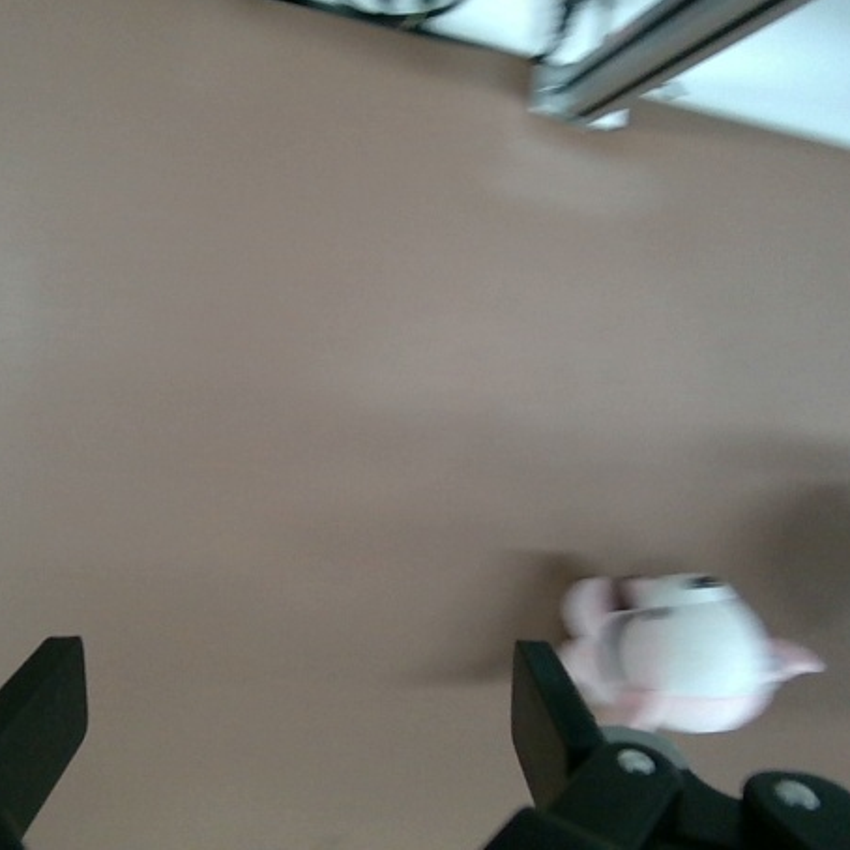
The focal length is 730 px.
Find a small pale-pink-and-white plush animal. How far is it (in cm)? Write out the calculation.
Pixel: (669, 652)
Edge pixels: (691, 575), (691, 731)
Size in the image = 731 - 575 = 156 px
Physical size ≈ 10.9 cm
Depth = focal length × physical size / size in the image = 730 × 10.9 / 156 = 51.0 cm
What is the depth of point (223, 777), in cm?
59.7
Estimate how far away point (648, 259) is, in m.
0.65
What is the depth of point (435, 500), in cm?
62.2
